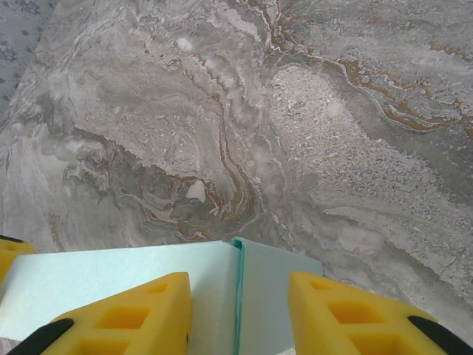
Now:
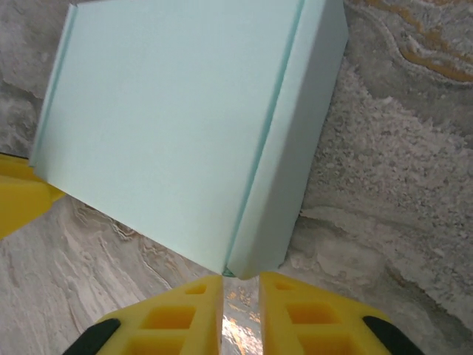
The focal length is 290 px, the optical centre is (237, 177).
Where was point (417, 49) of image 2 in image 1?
[394, 112]
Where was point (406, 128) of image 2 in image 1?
[391, 156]
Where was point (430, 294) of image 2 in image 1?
[413, 255]
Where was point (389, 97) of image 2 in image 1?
[380, 139]
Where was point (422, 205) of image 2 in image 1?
[404, 201]
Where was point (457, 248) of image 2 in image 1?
[426, 226]
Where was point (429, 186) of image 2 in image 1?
[407, 189]
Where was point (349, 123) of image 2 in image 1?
[356, 154]
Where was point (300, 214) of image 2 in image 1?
[326, 213]
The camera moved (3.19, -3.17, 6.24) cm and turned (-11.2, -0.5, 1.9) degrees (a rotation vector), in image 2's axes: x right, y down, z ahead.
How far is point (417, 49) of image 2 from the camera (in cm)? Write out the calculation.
Match in image 1: (394, 112)
Lens distortion: small
With the camera's turn undone = (394, 112) rotated by (11.2, 0.5, -1.9) degrees = (405, 43)
Disparity in x = 405 - 417 = -12 px
Pixels from centre = 405 - 237 = 168 px
Depth = (focal length * move right - pixels from centre * move ahead) / disparity = (290 * 3.19 - 168 * 6.24) / (-12) = (925.1 - 1048.32) / (-12) = -123.22 / (-12) = 10.3 cm
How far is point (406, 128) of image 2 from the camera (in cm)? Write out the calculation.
Match in image 1: (391, 156)
Lens distortion: small
With the camera's turn undone = (391, 156) rotated by (11.2, 0.5, -1.9) degrees = (398, 92)
Disparity in y = 92 - 128 = -36 px
Pixels from centre = 92 - 177 = -85 px
Depth = (focal length * move down - pixels from centre * move ahead) / disparity = (290 * (-3.17) - (-85) * 6.24) / (-36) = (-919.3 - (-530.4)) / (-36) = -388.9 / (-36) = 10.8 cm
